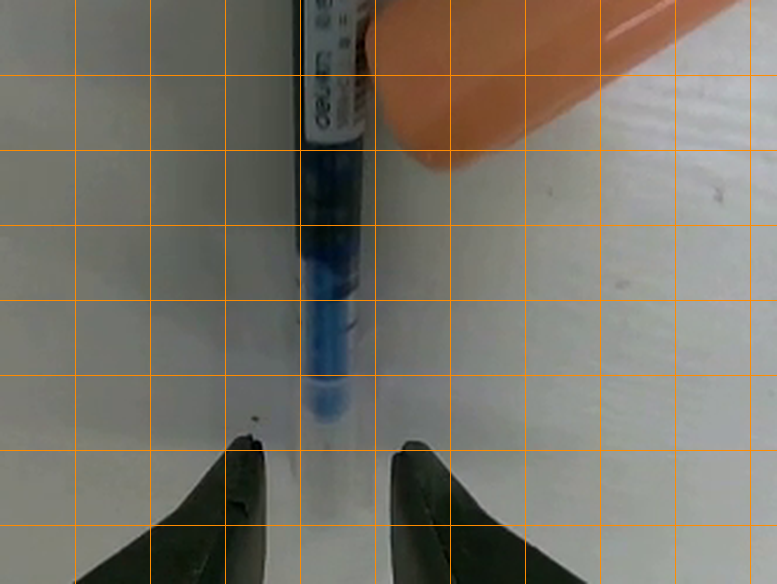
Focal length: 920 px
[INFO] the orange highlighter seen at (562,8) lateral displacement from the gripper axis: Right 2.7 centimeters.
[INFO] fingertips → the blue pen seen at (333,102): 5.8 centimeters.
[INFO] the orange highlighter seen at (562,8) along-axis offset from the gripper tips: 0.9 centimeters.
